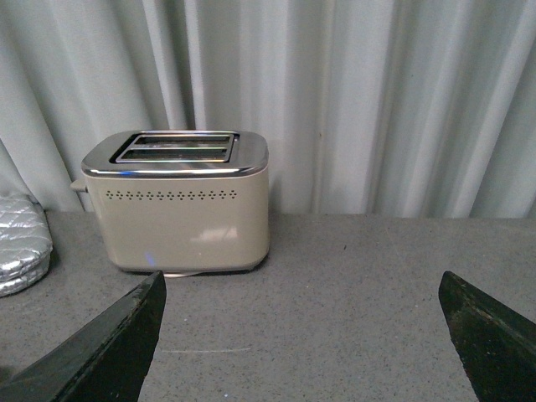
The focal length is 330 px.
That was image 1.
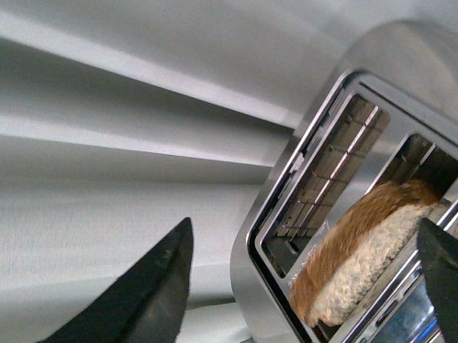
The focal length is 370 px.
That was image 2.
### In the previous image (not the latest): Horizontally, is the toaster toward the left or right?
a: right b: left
b

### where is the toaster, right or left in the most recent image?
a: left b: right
b

